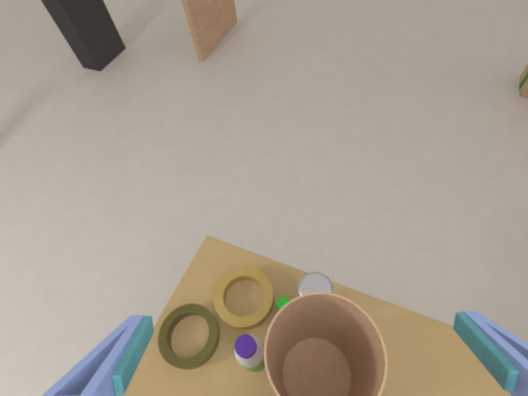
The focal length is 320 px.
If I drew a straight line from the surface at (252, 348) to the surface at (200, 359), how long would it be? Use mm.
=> 147 millimetres.
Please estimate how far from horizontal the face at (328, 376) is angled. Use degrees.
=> 0 degrees.
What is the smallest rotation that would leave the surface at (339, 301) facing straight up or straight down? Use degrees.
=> 89 degrees.
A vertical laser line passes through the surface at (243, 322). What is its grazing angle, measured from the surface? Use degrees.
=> 90 degrees.
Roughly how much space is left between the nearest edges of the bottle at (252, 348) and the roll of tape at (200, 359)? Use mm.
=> 50 millimetres.
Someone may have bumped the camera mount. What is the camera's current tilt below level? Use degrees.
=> 55 degrees.
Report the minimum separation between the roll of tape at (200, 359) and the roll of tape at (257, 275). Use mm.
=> 8 millimetres.
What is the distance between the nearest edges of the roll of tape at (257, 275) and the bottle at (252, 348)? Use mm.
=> 28 millimetres.
